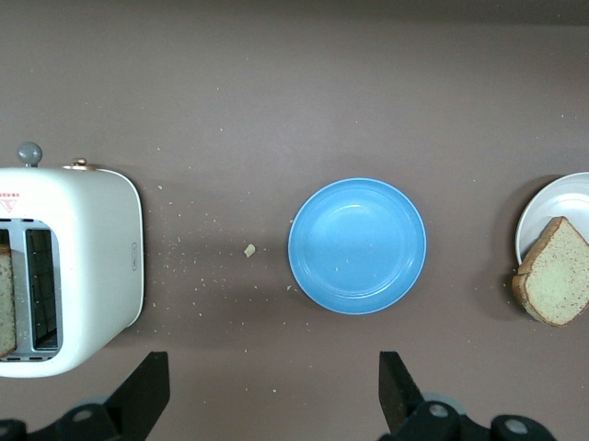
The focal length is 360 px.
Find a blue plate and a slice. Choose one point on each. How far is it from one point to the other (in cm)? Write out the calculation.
Blue plate: pixel (356, 239), depth ≈ 52.4 cm
Slice: pixel (550, 282), depth ≈ 50.1 cm
Gap in the image plane ≈ 27.9 cm
Depth gap = 52.4 − 50.1 = 2.3 cm
Distance = √(gap in the image plane² + depth gap²) = √(27.9² + 2.3²) = 28.0 cm
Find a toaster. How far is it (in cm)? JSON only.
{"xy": [72, 225], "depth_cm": 35.6}
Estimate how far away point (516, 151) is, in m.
0.53
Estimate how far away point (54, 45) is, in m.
0.48
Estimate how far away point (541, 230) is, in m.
0.53
